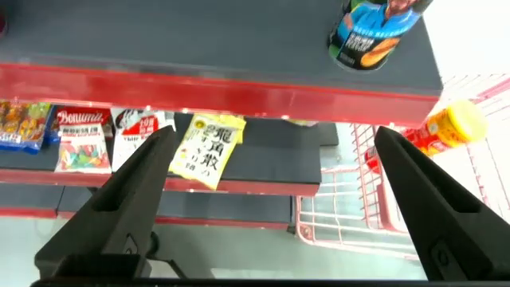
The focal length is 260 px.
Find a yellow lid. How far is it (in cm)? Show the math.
Position in the image: (468, 119)
Edge pixels: (457, 101), (479, 139)
Size in the image = sqrt((479 - 457)**2 + (139 - 101)**2) = 44 px
Real size ~ 6.5 cm
Depth = focal length * real size / size in the image = 260 * 6.5 / 44 = 38.4 cm
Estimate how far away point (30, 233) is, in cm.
104.2
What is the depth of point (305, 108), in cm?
27.5
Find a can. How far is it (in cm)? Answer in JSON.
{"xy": [378, 20], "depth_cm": 21.2}
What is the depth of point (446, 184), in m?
0.086
